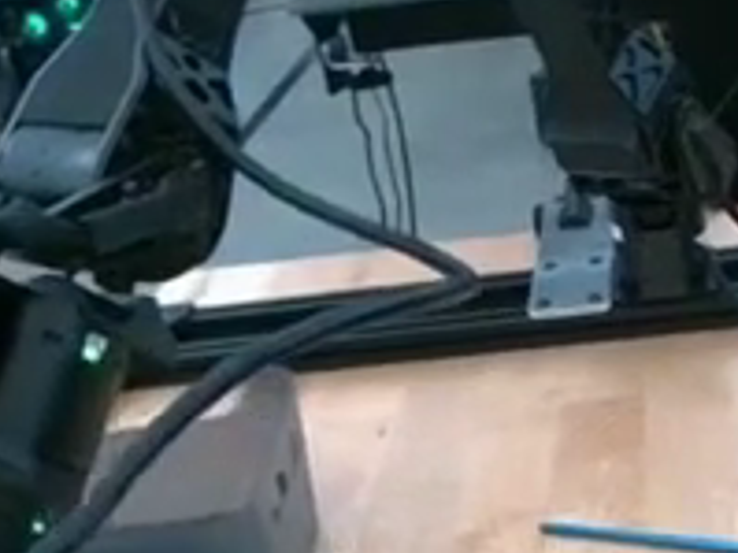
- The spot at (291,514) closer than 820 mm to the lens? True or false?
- True
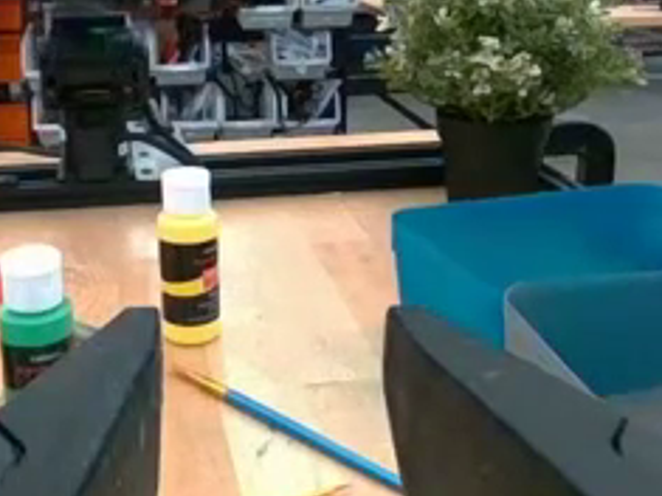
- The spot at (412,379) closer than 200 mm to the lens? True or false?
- True
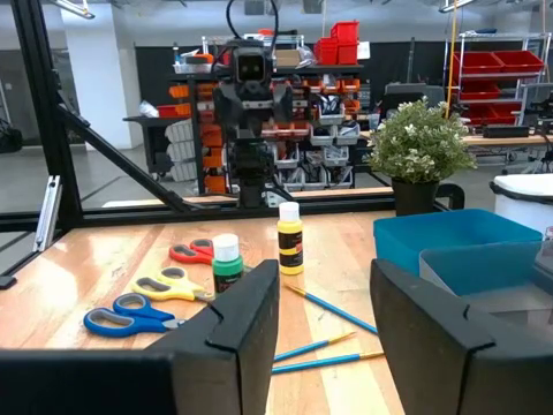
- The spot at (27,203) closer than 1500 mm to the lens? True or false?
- False
